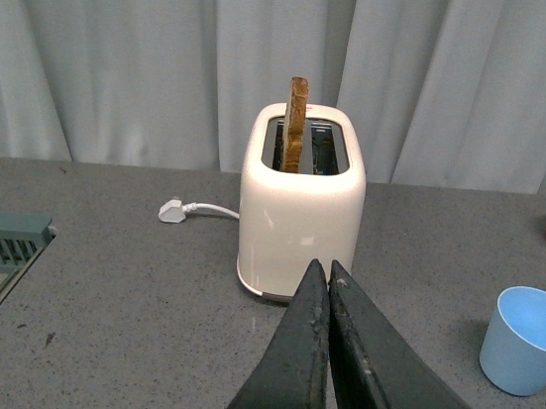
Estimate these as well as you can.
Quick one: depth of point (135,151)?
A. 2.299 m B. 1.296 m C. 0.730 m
C
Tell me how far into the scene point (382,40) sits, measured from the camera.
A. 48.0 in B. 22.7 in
B
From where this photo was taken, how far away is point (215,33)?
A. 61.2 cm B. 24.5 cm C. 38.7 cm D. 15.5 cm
A
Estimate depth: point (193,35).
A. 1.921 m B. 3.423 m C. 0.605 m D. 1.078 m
C
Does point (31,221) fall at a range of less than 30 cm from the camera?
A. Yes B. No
B
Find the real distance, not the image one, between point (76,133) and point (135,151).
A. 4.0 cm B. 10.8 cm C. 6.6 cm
B
